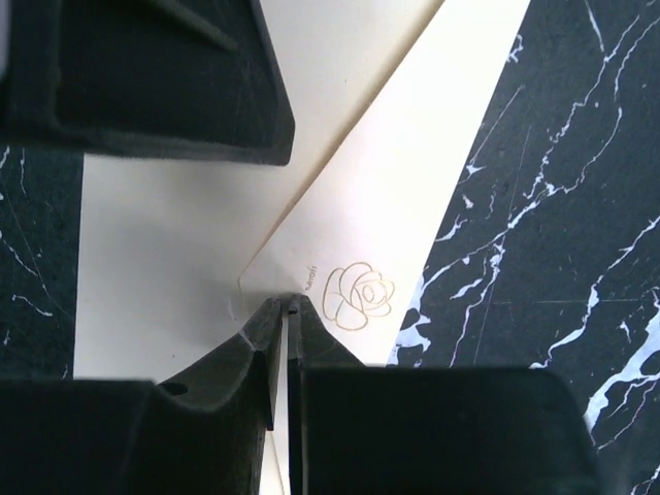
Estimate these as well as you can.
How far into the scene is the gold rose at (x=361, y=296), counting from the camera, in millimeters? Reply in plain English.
The distance between the lens and the gold rose at (x=361, y=296) is 153 mm.
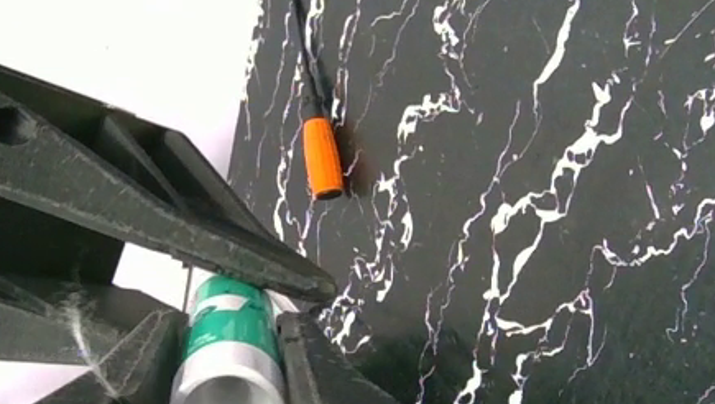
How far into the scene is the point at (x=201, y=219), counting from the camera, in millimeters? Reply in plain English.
The distance between the lens and the point at (x=201, y=219) is 161 mm.
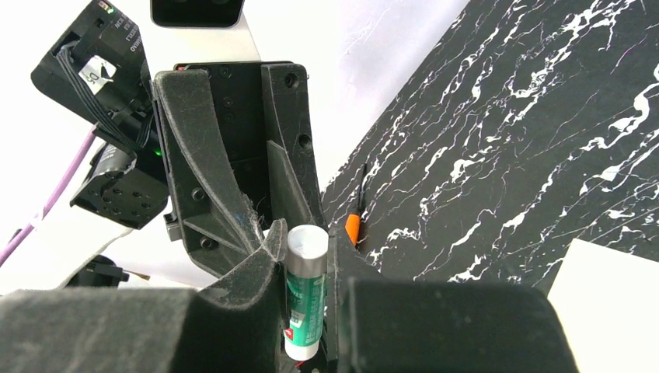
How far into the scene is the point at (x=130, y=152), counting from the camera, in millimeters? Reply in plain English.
The distance between the lens and the point at (x=130, y=152) is 244 mm.
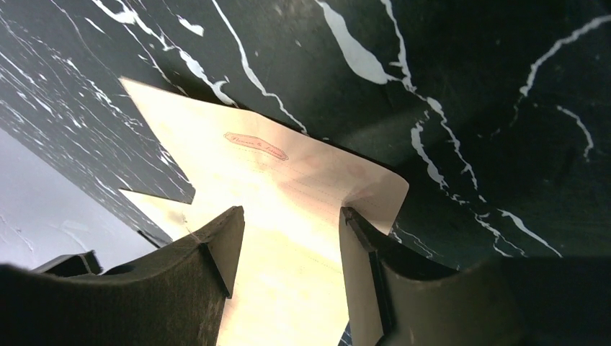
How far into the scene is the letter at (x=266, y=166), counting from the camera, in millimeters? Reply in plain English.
The distance between the lens and the letter at (x=266, y=166) is 154 mm.
